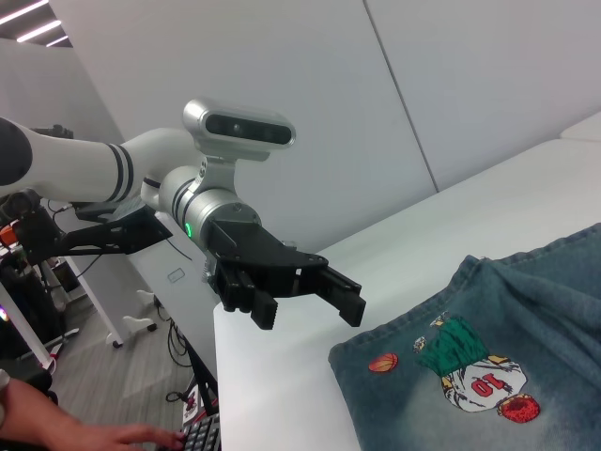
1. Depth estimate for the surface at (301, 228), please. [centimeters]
Maybe 86.9 cm.
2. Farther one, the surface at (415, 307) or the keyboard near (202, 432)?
I'd go with the keyboard near (202, 432).
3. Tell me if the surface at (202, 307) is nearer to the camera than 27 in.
nope
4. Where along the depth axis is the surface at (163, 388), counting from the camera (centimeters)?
The depth is 212.0 cm.
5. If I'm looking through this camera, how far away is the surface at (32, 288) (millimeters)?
Its depth is about 3236 mm.
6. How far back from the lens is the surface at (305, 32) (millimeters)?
It's roughly 784 mm from the lens.
